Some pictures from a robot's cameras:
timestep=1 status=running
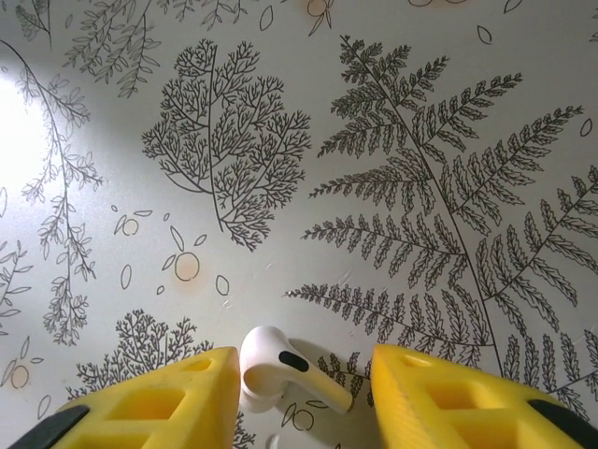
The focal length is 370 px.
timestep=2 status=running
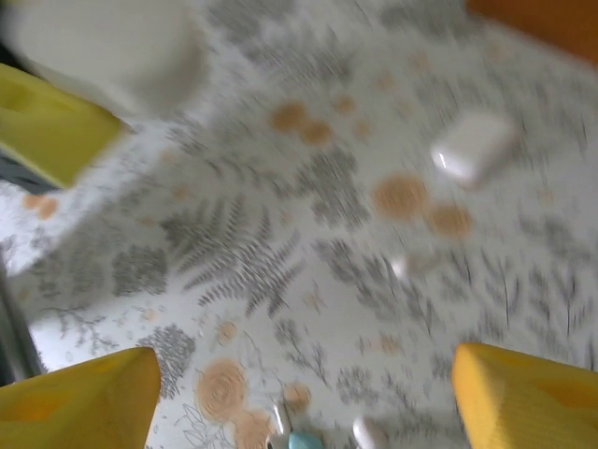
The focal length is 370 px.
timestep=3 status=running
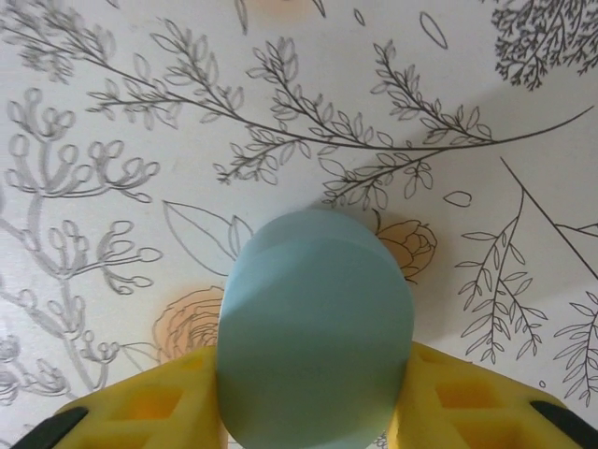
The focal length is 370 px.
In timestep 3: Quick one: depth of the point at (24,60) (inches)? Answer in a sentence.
The distance from the camera to the point at (24,60) comes out to 3.1 inches.
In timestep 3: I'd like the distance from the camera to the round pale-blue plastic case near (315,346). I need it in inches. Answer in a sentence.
By my estimate, the round pale-blue plastic case near (315,346) is 3.0 inches from the camera.
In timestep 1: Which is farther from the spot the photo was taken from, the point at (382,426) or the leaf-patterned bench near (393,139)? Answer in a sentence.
Between the point at (382,426) and the leaf-patterned bench near (393,139), the more distant from the lens is the leaf-patterned bench near (393,139).
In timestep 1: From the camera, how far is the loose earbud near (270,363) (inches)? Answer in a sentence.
The distance from the camera to the loose earbud near (270,363) comes out to 3.8 inches.
